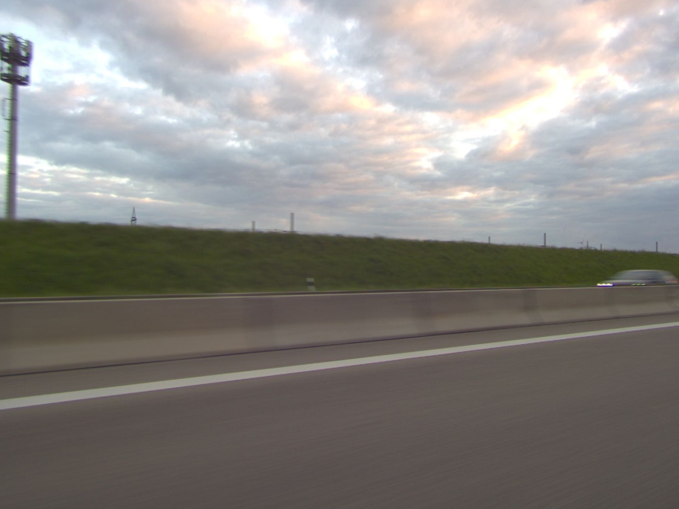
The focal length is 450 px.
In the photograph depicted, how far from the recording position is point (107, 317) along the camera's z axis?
5.80 m

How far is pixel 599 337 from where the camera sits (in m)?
9.72

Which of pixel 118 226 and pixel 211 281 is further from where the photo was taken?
pixel 118 226

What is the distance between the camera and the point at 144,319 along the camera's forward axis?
20.0ft

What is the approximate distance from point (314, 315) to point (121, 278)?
71.1ft

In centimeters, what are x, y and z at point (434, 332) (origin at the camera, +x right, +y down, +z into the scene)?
(184, 145, 895)

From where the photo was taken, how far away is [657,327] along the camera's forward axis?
37.7ft

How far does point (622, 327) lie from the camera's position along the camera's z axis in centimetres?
1113

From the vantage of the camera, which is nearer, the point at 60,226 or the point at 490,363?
the point at 490,363

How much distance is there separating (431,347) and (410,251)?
3540cm

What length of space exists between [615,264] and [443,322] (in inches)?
2399

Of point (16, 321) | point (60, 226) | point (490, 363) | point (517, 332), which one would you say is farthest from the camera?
point (60, 226)

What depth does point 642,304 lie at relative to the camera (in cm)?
1392

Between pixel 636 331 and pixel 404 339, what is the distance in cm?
599

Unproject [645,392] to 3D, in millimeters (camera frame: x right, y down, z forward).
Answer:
(3641, 1586, 5653)

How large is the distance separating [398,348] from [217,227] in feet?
99.8

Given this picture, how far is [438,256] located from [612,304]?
101 feet

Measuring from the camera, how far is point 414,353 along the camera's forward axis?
7275 mm

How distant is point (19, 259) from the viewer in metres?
23.6

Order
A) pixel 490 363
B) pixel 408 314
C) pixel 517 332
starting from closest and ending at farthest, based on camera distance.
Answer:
pixel 490 363 < pixel 408 314 < pixel 517 332

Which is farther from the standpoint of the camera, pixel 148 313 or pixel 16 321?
pixel 148 313

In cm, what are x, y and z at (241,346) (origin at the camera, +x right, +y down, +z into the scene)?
(-148, 133, 674)

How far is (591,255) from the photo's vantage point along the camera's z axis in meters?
61.6
